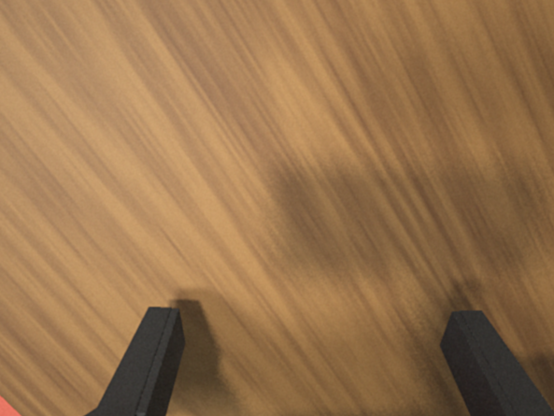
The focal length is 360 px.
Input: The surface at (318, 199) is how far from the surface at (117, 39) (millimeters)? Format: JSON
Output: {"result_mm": 66}
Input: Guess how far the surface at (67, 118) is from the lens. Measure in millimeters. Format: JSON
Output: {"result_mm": 94}
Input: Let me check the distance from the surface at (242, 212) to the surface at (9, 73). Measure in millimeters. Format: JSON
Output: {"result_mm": 67}
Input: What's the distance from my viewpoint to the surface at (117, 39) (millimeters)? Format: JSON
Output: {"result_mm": 91}
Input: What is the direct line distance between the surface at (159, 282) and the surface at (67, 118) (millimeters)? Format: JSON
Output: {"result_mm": 50}
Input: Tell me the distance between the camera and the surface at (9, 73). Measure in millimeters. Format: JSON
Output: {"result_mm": 90}
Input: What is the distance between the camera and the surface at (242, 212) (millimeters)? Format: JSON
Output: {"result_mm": 103}
